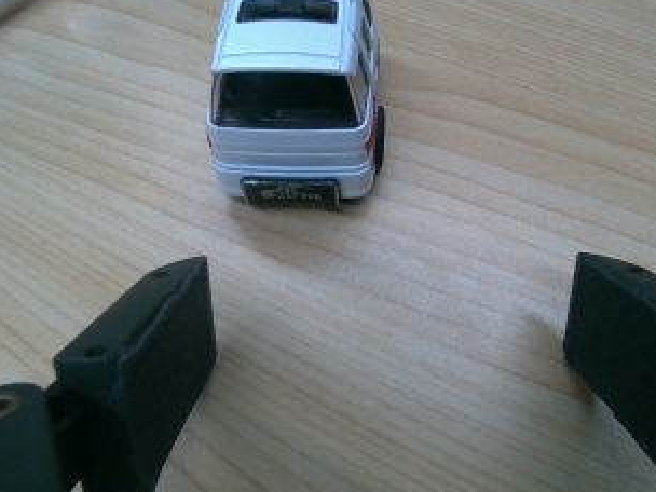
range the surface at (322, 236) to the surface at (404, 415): 4.7 cm
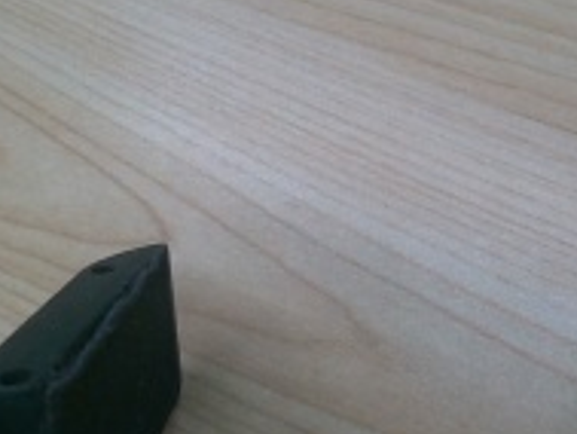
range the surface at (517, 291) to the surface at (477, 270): 0.8 cm
